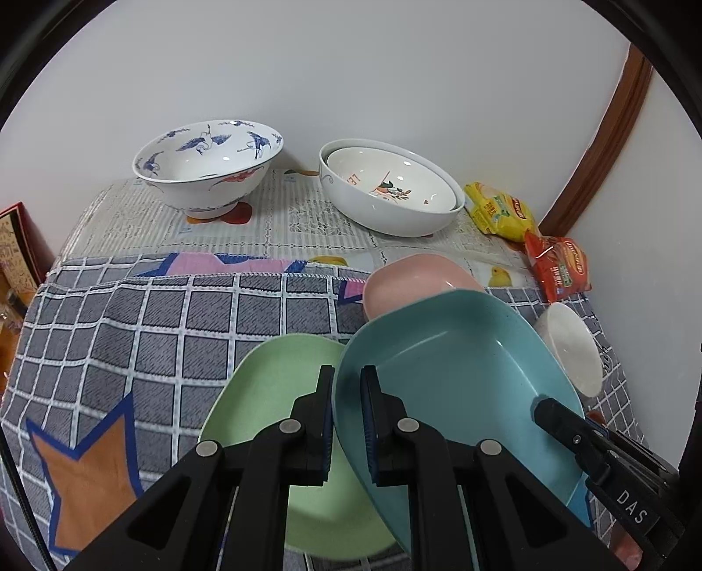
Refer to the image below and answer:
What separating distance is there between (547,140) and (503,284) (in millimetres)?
389

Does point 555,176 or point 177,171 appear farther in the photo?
point 555,176

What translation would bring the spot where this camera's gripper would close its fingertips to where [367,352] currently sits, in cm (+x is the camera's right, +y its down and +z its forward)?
(1.1, -1.1, 0.4)

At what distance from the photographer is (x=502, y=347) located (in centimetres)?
15.8

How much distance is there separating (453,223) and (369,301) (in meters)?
0.259

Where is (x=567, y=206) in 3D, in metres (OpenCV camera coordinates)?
(0.570, -0.256, 0.485)

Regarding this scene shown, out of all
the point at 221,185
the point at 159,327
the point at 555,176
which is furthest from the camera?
the point at 555,176

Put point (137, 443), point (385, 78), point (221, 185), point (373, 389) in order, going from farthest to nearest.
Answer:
point (385, 78), point (221, 185), point (137, 443), point (373, 389)

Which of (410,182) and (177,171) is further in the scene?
(410,182)

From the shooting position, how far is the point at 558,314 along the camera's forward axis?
0.258 metres

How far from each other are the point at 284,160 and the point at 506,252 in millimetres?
394

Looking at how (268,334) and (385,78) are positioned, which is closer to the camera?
(268,334)

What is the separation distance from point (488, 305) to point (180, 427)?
22.8cm

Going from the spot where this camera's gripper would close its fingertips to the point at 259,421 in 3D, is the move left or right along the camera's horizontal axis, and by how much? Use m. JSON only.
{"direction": "left", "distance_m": 0.060}

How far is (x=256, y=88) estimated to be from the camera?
0.269 m

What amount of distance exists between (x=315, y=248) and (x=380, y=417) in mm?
230

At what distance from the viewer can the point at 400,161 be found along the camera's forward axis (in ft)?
1.229

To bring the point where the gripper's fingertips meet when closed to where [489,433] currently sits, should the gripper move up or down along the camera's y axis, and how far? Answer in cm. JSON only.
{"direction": "down", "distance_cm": 4.0}

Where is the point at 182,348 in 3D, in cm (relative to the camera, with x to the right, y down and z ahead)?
(-12.9, 3.3, 18.3)

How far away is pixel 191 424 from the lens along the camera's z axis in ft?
0.518

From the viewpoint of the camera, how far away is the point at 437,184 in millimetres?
354

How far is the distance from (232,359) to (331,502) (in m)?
0.130

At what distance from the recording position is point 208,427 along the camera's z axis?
136 millimetres

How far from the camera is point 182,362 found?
17.9cm

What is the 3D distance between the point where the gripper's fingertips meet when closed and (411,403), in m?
0.040

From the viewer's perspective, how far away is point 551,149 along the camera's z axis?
1.282 ft

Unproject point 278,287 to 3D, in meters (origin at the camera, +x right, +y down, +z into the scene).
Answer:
(-0.059, -0.016, 0.232)
